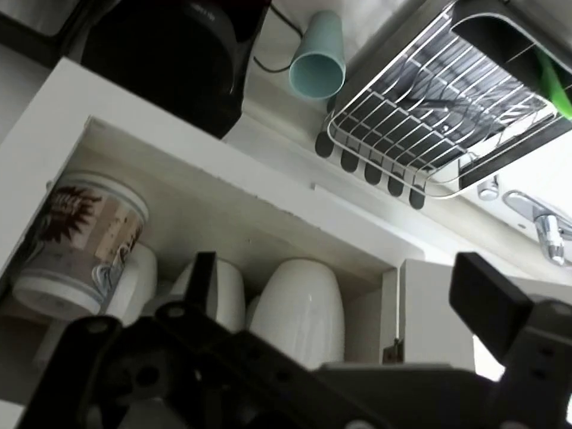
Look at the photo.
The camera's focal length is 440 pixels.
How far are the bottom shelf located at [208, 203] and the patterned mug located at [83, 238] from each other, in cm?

11.0

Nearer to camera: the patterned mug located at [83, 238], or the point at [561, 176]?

patterned mug located at [83, 238]

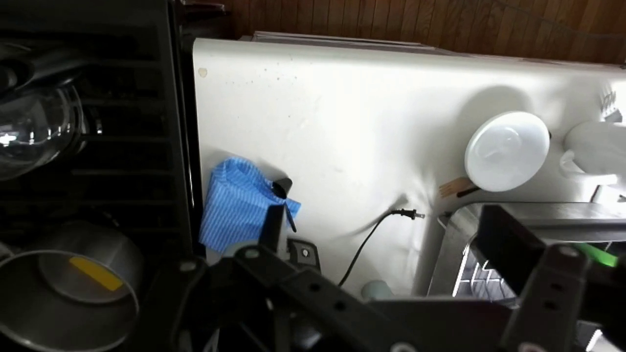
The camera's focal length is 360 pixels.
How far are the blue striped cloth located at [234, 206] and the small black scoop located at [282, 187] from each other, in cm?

7.8

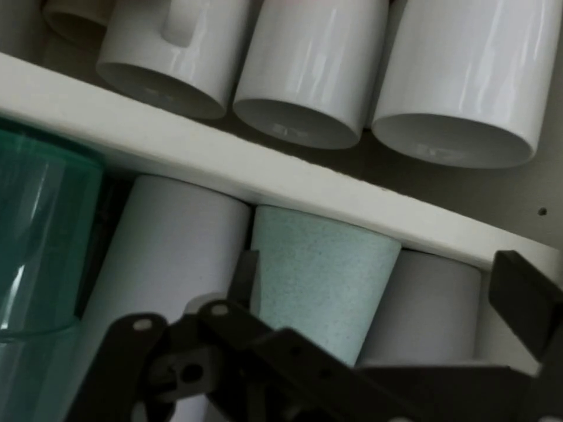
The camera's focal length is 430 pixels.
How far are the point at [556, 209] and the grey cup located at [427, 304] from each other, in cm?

9.8

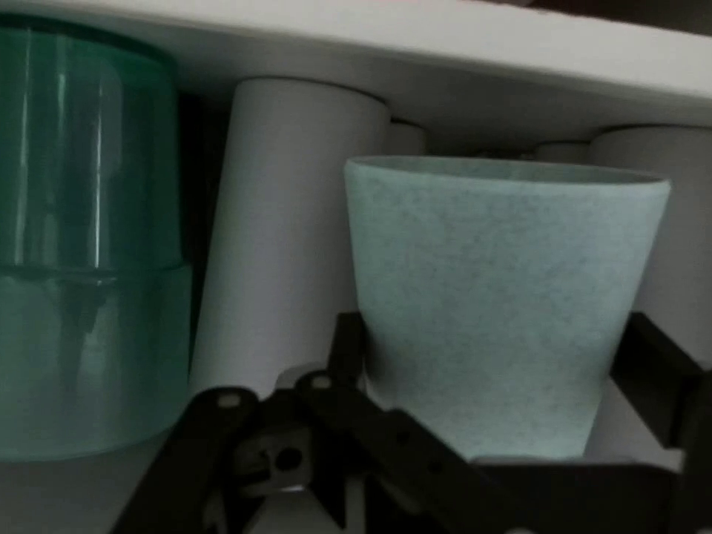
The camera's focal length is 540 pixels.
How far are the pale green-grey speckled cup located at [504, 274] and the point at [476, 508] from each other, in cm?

5.7

